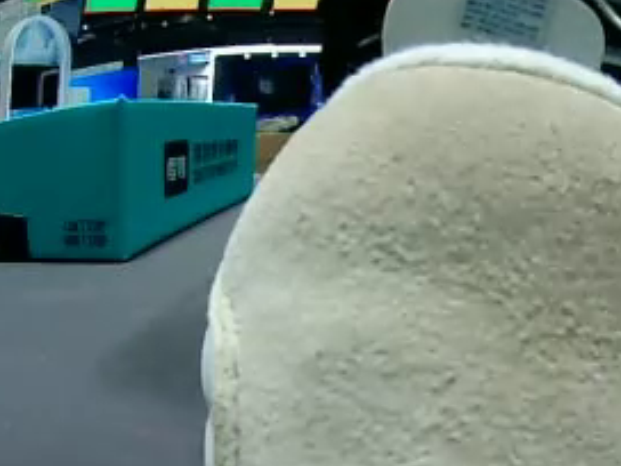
The range from the camera to the point at 190,236 is 50.2 centimetres.
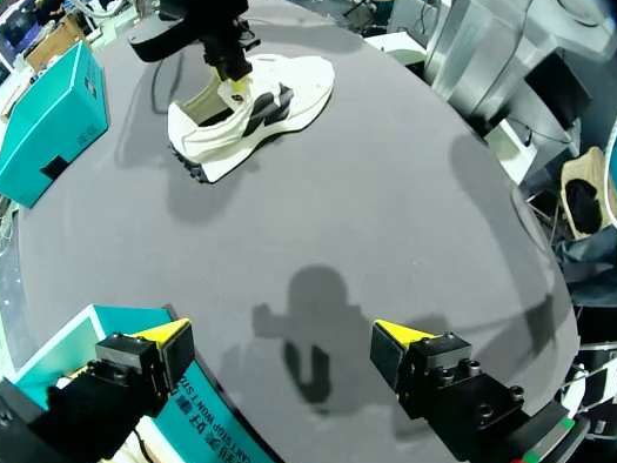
The range from the camera to the point at 316,81 is 33.3 centimetres.
